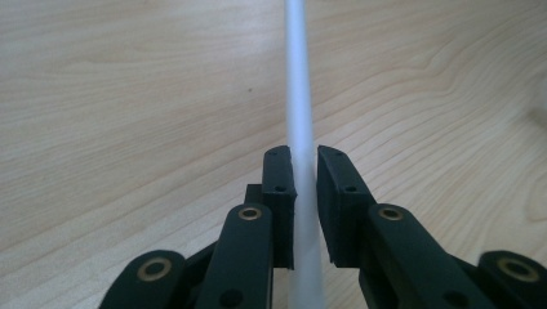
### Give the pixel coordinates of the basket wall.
This photo doesn't show any basket wall.

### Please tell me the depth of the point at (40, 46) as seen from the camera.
approximately 18.6 cm

